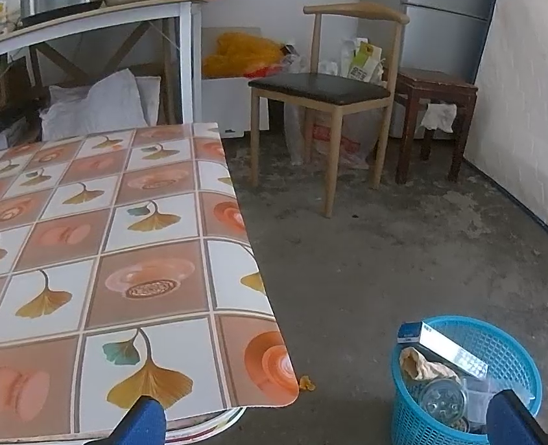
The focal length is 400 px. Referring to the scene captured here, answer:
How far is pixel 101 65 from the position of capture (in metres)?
2.117

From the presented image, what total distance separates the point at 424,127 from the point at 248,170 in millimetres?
788

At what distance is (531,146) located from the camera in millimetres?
1395

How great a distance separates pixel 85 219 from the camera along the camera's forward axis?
40.4 cm

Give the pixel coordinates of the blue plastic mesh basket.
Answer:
(464, 438)

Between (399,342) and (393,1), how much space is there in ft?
6.164

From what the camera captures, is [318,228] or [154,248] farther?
[318,228]

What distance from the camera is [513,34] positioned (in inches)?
56.95

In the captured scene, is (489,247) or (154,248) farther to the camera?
(489,247)

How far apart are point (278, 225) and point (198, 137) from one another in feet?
2.373

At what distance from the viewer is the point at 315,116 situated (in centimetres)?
167.6

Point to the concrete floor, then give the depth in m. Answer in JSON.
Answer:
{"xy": [393, 263], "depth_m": 1.129}

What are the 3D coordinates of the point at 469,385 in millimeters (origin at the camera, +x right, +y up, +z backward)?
(330, -269, -574)

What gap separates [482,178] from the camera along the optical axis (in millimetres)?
1719

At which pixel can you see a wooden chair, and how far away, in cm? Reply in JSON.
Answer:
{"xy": [328, 88], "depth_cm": 131.8}

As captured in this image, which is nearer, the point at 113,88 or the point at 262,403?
the point at 262,403

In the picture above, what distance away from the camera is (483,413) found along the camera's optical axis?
0.473 metres

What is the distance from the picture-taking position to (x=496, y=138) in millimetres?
1618

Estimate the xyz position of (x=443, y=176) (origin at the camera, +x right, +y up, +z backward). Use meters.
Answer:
(0.757, 0.229, -1.693)

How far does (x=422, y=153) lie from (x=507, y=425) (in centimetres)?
192.7
